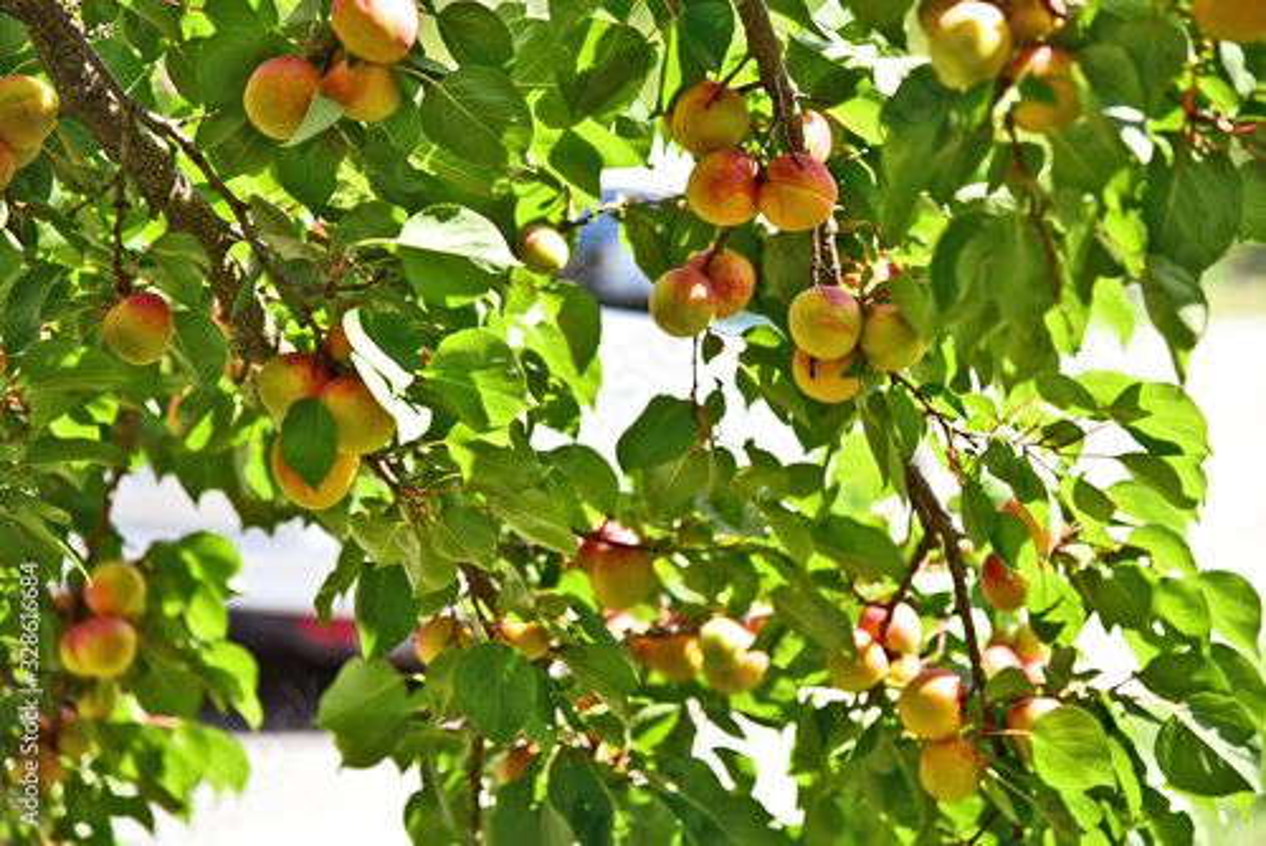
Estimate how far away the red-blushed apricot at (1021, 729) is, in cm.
200.0
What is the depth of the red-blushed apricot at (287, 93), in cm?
176.8
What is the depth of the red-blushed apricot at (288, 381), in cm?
178.6
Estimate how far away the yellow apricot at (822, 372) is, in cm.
182.5
